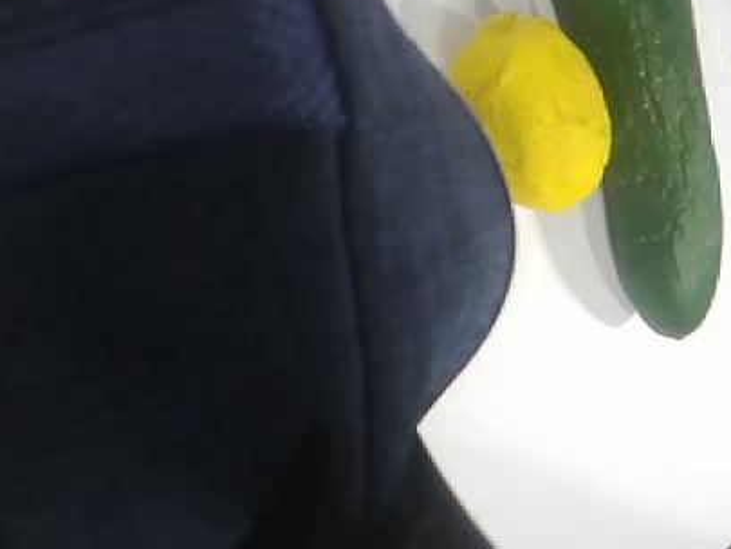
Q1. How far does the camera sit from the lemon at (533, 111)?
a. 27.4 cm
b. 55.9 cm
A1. a. 27.4 cm

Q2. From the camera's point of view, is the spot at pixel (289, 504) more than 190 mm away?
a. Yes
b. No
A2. b. No

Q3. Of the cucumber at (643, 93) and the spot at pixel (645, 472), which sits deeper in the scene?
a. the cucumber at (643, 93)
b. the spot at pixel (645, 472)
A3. b. the spot at pixel (645, 472)

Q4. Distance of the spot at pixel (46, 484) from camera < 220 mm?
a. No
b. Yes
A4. b. Yes

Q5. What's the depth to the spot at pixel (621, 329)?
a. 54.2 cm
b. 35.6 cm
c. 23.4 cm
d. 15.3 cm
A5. b. 35.6 cm

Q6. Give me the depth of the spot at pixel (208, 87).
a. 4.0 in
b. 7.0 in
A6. a. 4.0 in

